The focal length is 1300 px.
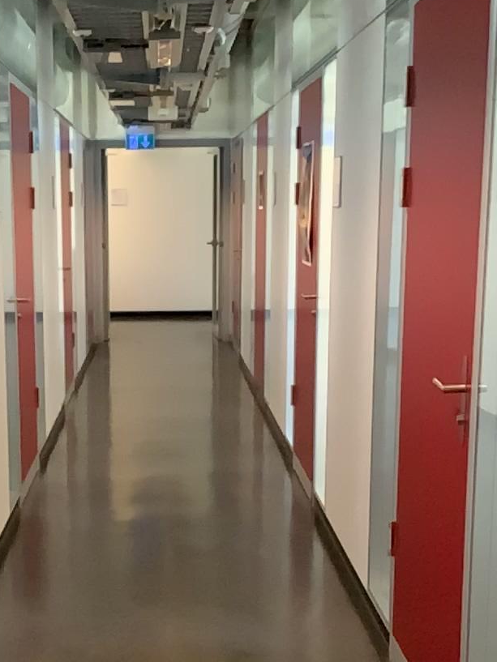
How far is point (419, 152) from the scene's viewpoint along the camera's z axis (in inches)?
158

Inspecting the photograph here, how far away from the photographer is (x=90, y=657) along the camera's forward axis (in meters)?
4.30

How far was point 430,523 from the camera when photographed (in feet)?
12.9

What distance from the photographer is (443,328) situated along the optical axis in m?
3.83
